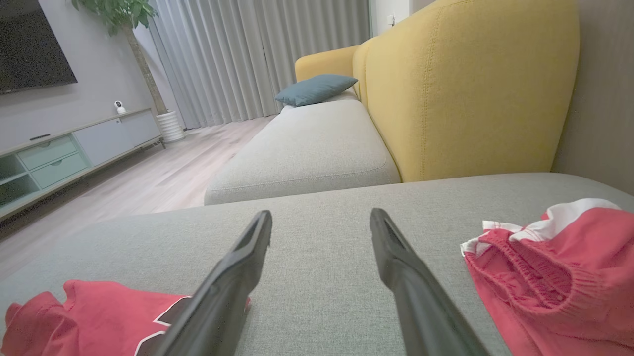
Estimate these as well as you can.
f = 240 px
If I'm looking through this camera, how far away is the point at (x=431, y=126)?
Around 19.8 inches.
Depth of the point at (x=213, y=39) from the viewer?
Around 130.2 inches.
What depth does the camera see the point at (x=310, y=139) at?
Around 31.9 inches.
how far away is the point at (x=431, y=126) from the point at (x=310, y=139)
Around 15.9 inches.
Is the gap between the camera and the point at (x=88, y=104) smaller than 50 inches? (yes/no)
No.
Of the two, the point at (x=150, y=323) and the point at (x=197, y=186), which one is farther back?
The point at (x=197, y=186).
